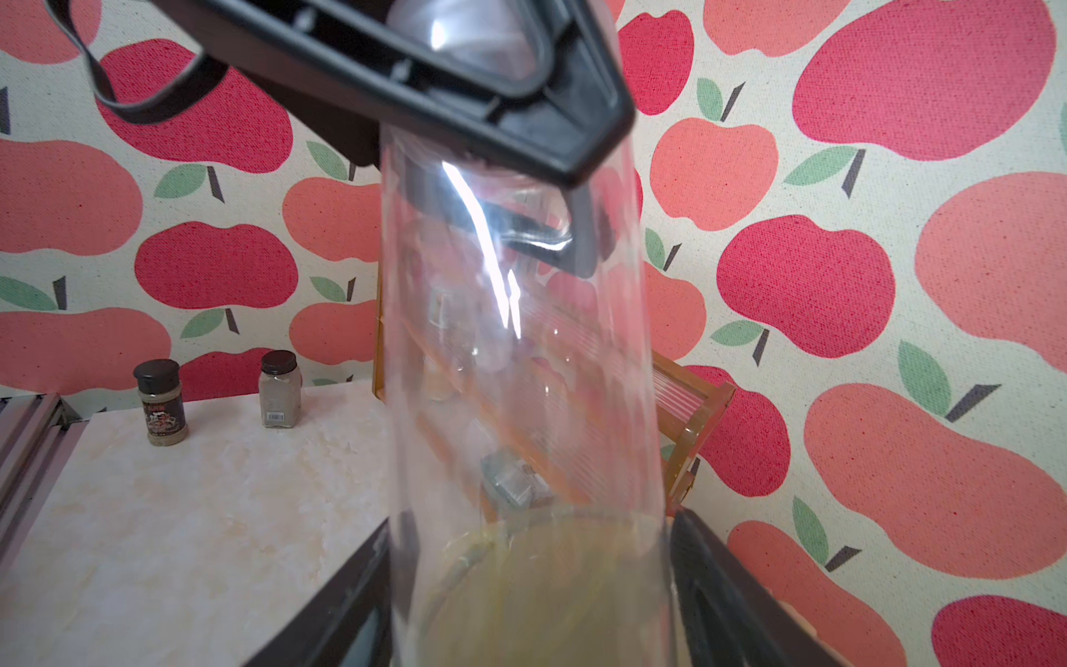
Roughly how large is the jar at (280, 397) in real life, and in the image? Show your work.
Physical size ≈ 11.2 cm
Opposite edges: (280, 350), (280, 427)
Apparent size = 427 - 350 = 77 px
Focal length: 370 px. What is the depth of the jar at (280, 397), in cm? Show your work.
Distance = focal length * physical size / apparent size = 370 * 11.2 / 77 = 53.8 cm
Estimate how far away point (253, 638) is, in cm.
35.9
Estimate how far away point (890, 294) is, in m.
0.38
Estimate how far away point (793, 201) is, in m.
0.45
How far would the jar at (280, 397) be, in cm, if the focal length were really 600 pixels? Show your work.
Distance = focal length * physical size / apparent size = 600 * 11.2 / 77 = 87.3 cm
